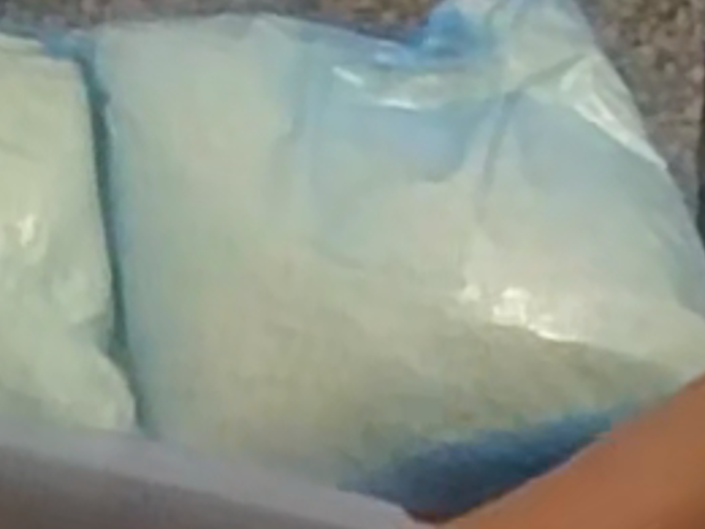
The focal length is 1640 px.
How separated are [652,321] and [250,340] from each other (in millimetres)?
159

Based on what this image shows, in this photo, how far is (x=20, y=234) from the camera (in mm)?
655

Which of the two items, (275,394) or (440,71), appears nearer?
(275,394)

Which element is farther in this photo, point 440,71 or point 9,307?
point 440,71

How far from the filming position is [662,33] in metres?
0.838

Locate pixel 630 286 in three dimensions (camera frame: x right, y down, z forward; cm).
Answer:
(11.0, 0.8, 67.1)

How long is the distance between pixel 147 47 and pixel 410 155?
0.129 metres

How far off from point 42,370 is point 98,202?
3.38 inches

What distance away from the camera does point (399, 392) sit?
638 mm

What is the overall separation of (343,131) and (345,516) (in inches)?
8.22

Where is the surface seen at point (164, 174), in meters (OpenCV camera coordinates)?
(-0.079, -0.038, 0.687)

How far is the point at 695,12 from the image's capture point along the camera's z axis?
846 millimetres

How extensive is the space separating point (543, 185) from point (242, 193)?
12.7 centimetres

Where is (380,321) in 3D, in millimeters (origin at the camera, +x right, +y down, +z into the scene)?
(11, 22, 641)

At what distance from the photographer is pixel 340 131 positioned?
2.282ft

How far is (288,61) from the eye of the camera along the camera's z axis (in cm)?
71.8

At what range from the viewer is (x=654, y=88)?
0.824 metres

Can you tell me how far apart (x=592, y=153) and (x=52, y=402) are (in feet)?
0.851

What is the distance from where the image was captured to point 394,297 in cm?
64.4

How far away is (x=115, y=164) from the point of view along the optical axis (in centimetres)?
70.1
